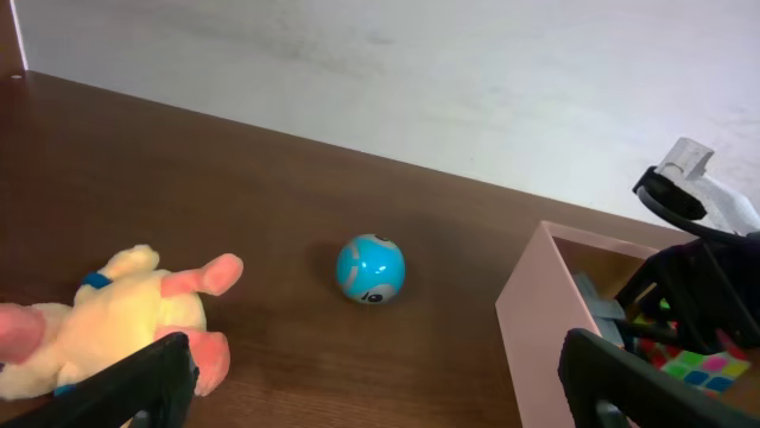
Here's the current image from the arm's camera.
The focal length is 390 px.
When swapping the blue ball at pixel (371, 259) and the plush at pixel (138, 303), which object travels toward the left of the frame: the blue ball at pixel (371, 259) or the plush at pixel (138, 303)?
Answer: the blue ball
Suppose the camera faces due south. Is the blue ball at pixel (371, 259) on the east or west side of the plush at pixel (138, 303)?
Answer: west
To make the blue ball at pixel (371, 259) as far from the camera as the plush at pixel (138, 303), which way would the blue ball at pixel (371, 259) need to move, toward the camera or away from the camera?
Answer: toward the camera
